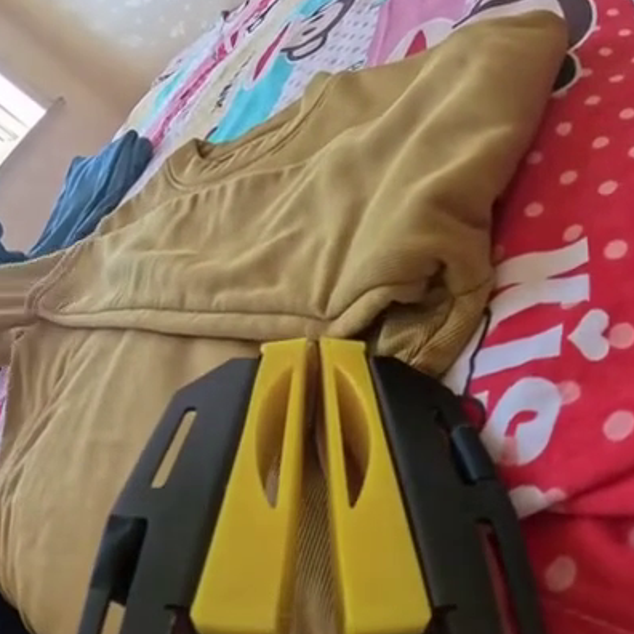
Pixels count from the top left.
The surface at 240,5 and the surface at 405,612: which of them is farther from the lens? surface at 240,5
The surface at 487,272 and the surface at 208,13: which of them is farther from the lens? surface at 208,13
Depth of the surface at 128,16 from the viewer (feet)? 4.6
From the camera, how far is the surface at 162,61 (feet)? 5.1
